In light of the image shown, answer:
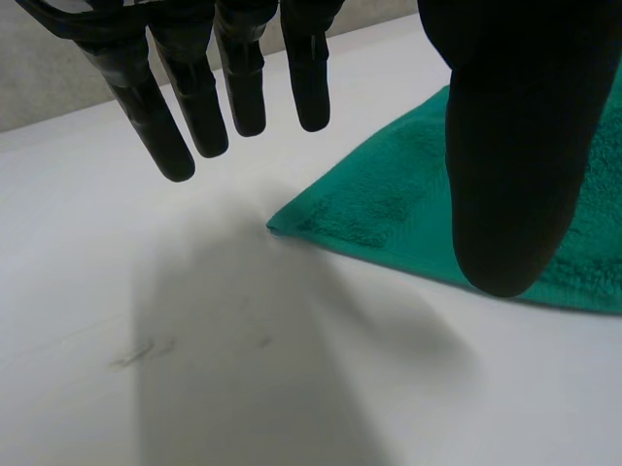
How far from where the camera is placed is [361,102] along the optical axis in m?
0.351

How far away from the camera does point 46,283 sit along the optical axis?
0.210 m

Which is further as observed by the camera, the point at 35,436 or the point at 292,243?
the point at 292,243

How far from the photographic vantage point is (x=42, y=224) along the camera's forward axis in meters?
0.271

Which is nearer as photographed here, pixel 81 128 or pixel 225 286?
pixel 225 286

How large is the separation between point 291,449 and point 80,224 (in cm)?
22.2

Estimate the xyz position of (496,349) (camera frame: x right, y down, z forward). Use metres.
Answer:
(0.063, 0.039, 0.129)

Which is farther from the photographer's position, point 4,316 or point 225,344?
point 4,316

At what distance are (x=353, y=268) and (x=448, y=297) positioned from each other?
4.3cm

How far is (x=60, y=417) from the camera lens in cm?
13.9

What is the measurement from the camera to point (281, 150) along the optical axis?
0.968 feet

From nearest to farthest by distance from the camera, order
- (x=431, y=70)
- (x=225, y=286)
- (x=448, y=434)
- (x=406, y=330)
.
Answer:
(x=448, y=434)
(x=406, y=330)
(x=225, y=286)
(x=431, y=70)

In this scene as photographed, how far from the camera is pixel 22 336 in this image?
0.586ft

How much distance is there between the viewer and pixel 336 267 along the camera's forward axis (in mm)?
175

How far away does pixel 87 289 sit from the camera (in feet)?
0.650

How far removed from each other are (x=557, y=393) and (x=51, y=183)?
387mm

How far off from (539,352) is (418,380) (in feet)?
0.135

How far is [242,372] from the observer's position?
5.52 inches

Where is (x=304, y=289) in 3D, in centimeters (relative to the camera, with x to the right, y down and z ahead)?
(-0.3, 2.4, 16.8)

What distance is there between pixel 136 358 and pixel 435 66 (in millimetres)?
395

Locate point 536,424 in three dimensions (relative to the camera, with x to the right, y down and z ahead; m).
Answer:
(0.065, 0.054, 0.109)

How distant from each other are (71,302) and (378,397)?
161 mm

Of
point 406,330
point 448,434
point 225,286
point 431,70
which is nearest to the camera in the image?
point 448,434
